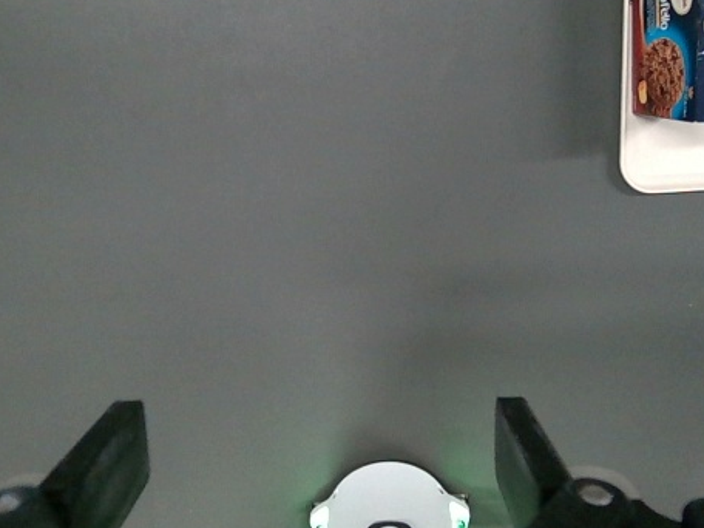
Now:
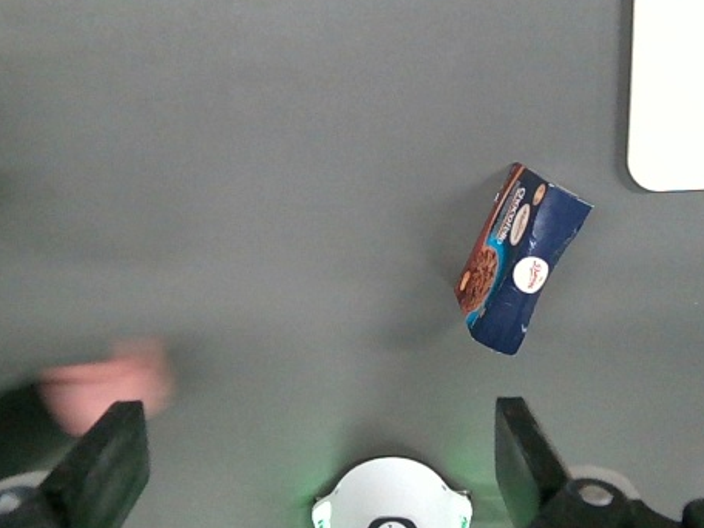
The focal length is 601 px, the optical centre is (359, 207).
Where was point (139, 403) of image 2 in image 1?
on the gripper
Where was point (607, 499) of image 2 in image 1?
on the gripper
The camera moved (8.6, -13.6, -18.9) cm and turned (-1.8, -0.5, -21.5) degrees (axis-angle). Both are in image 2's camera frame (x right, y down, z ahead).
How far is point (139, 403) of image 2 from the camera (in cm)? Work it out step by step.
In image 1: it moves with the camera, so can't triangulate
Depth by eye ≈ 15.0 cm
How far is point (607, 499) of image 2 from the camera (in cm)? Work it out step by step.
In image 1: it moves with the camera, so can't triangulate
Depth by eye ≈ 10.0 cm
